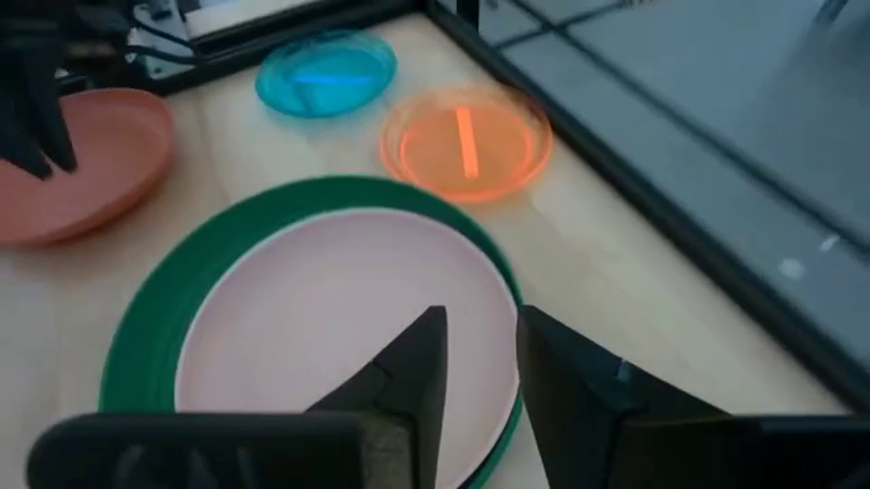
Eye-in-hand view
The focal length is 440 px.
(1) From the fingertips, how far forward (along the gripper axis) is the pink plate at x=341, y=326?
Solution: Looks like 15.5 cm.
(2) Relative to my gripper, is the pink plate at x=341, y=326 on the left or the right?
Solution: For the pink plate at x=341, y=326, it's left.
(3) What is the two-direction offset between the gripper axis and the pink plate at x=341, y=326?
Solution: Move the gripper 7.3 cm left and 9.4 cm down.
